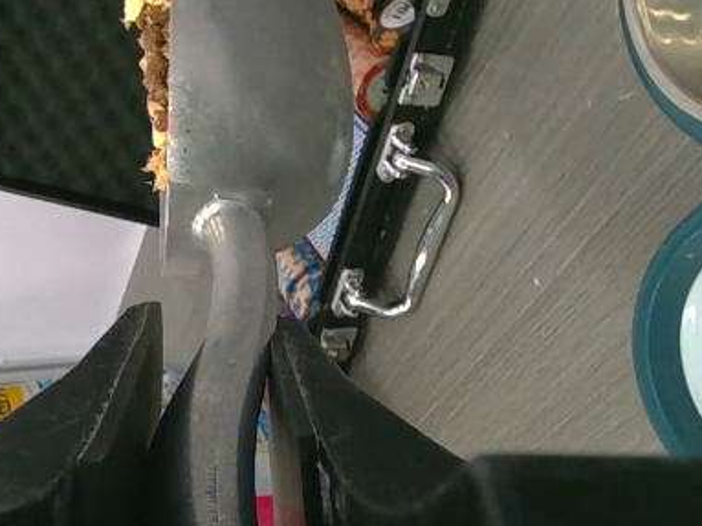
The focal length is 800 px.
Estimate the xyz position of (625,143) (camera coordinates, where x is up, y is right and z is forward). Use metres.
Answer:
(0.050, 0.113, 0.351)

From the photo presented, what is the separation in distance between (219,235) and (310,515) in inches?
2.98

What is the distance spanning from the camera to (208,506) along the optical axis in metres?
0.102

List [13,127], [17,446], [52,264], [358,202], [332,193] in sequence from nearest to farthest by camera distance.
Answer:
[17,446] → [332,193] → [358,202] → [13,127] → [52,264]

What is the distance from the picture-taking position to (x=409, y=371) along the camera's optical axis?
0.486 metres

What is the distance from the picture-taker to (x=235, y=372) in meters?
0.120

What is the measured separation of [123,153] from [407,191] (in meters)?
0.290

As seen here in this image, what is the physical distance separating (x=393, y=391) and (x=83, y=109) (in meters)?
0.344

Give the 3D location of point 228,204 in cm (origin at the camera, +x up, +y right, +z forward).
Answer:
(1.1, -2.4, 15.2)

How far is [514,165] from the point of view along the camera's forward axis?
1.332 ft

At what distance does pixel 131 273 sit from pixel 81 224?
114 mm

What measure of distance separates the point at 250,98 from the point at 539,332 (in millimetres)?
278

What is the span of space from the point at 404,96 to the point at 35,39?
1.113 feet

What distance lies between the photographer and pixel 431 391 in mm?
469

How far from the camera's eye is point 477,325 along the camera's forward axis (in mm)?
434

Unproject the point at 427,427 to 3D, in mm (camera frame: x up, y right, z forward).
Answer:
(-95, 42, 475)

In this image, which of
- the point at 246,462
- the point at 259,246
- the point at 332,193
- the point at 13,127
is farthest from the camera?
the point at 13,127

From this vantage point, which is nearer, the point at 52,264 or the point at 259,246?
the point at 259,246

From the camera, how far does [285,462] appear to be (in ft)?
0.349

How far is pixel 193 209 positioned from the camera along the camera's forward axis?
15.0 cm

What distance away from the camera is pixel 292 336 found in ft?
0.415

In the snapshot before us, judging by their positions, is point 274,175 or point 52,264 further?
point 52,264

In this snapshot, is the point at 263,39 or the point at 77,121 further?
the point at 77,121
